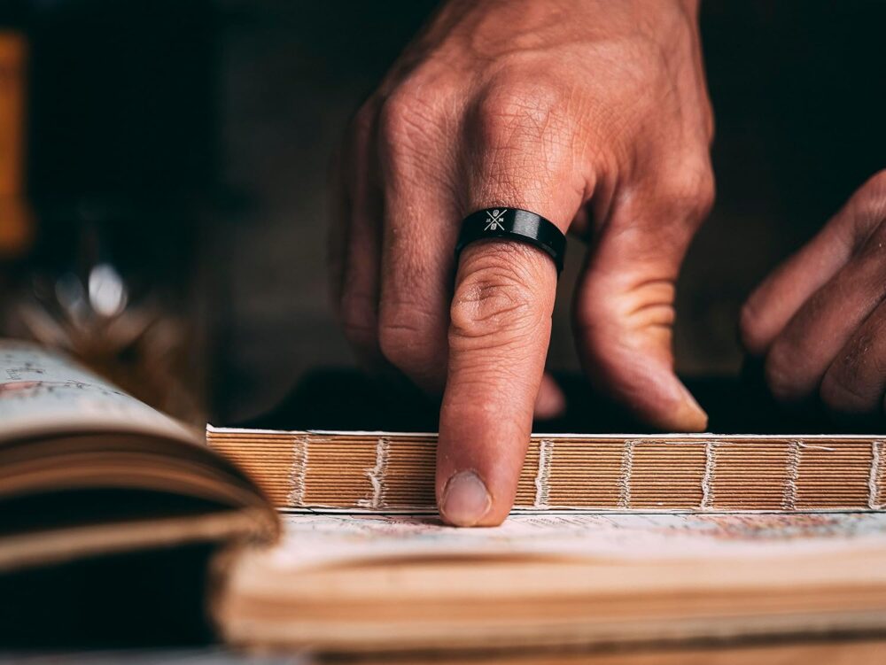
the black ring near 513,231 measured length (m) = 0.02
